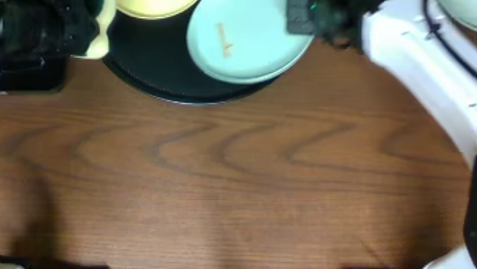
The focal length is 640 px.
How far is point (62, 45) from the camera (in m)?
0.70
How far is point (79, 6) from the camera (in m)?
0.69
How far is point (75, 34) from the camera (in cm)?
69.1
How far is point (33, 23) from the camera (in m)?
0.65
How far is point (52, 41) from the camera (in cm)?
69.4
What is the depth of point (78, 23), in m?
0.69
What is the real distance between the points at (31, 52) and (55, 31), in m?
0.05
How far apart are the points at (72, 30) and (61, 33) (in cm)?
1.5
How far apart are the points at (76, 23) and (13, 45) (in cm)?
7.8
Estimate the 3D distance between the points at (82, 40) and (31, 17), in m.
0.07
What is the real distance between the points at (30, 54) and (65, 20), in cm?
5.9
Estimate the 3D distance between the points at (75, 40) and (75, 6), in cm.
3.6
